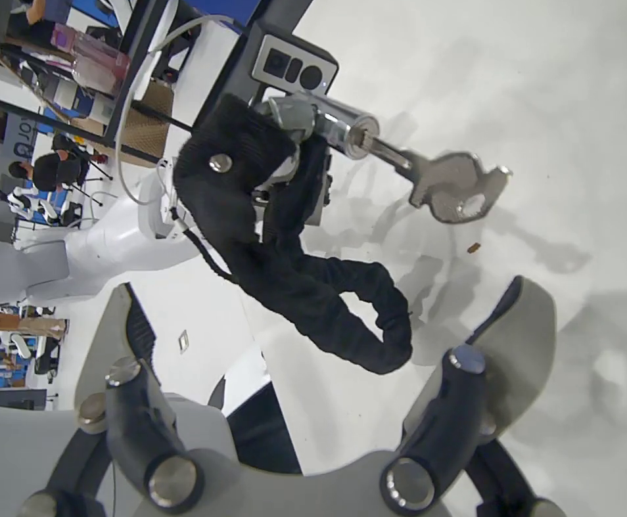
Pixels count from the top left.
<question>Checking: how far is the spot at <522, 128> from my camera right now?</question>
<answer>That's 25.8 centimetres.</answer>
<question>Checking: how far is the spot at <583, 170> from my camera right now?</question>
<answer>That's 22.3 centimetres.</answer>
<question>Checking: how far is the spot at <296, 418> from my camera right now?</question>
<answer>That's 36.2 centimetres.</answer>
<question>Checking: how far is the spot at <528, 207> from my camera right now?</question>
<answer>That's 24.4 centimetres.</answer>
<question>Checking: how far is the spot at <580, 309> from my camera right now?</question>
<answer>That's 21.0 centimetres.</answer>
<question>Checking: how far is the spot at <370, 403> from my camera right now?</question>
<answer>That's 30.4 centimetres.</answer>
